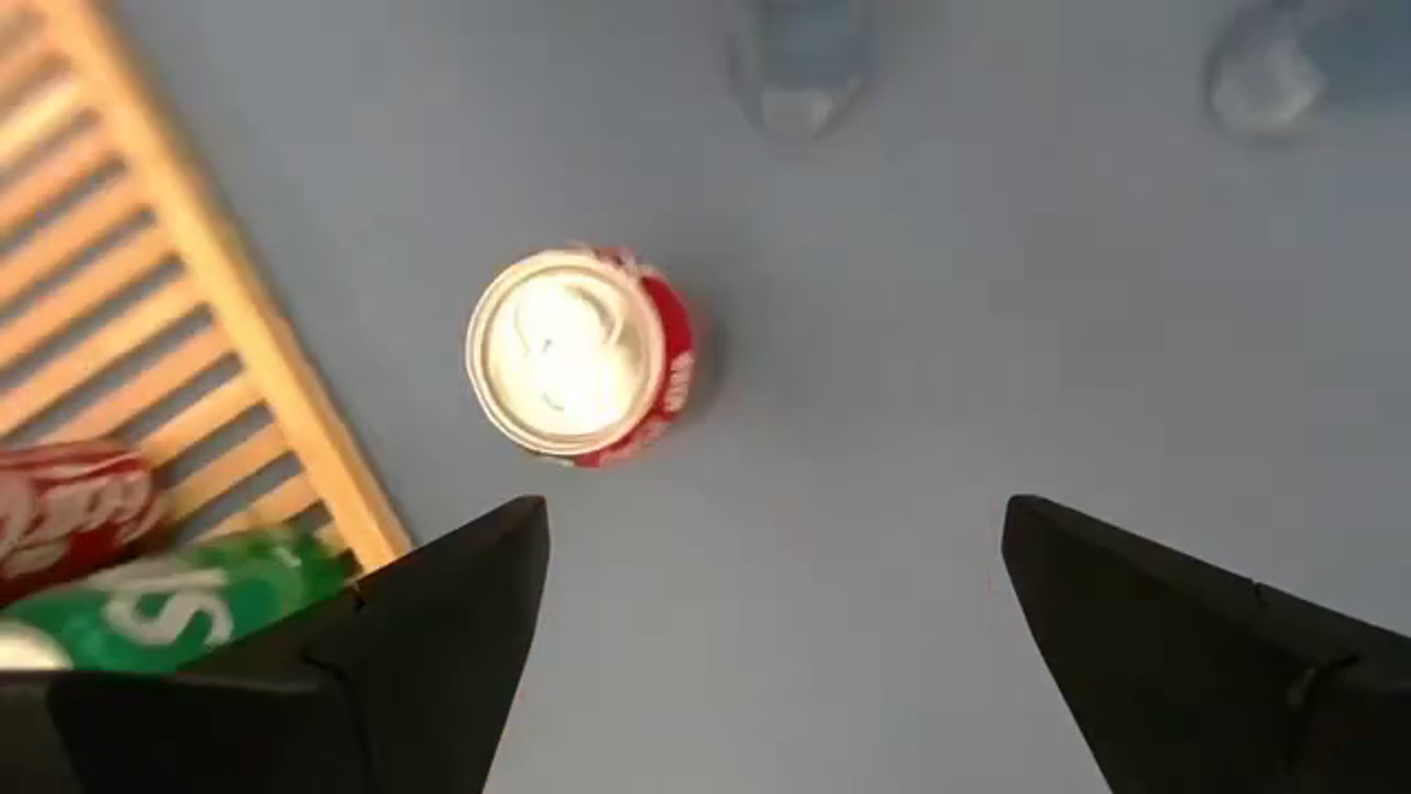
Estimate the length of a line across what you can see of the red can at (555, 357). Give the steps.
True size ~ 6.3 cm
Opposite edges: (466, 357), (697, 357)
Size in pixels = 697 - 466 = 231 px
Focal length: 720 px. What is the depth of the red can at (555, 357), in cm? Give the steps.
Distance from the camera = focal length * true size / size in pixels = 720 * 6.3 / 231 = 19.6 cm
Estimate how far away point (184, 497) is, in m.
0.325
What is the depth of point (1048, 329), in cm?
28.3
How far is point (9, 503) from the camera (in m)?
0.259
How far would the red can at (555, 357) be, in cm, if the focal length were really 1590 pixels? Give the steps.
Distance from the camera = focal length * true size / size in pixels = 1590 * 6.3 / 231 = 43.4 cm
